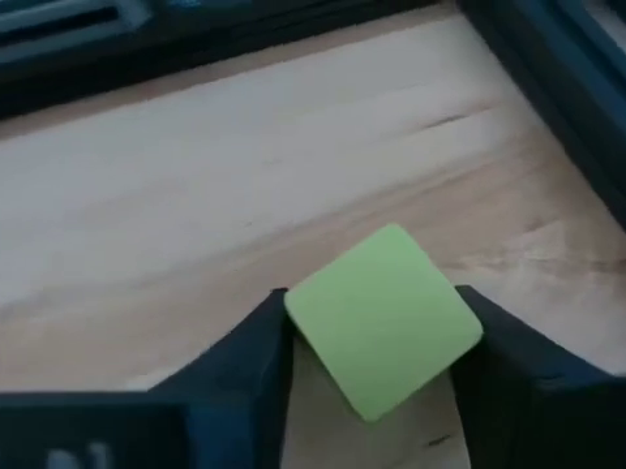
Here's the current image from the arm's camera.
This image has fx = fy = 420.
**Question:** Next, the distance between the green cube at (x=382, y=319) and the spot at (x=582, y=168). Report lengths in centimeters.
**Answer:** About 8.6 cm apart.

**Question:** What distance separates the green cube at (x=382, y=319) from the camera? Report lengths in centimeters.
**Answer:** It's roughly 7.8 cm from the lens.

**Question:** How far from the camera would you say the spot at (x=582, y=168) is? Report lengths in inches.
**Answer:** That's 4.8 in.

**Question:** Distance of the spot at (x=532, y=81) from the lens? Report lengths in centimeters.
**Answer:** Roughly 13.3 cm.

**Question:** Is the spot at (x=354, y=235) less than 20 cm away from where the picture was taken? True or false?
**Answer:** True.

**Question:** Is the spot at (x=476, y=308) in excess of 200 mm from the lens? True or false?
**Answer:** False.

